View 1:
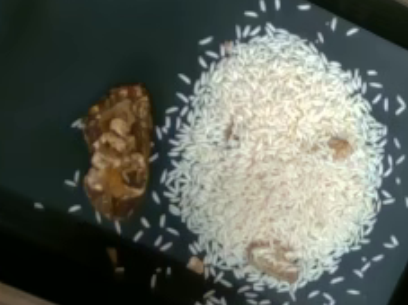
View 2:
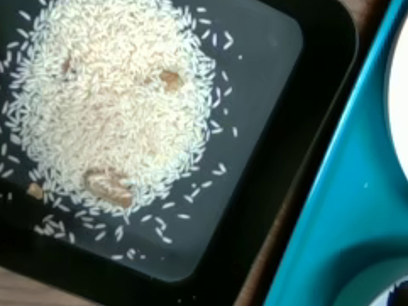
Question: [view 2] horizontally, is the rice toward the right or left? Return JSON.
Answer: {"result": "left"}

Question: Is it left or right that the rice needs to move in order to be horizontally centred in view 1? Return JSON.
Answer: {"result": "left"}

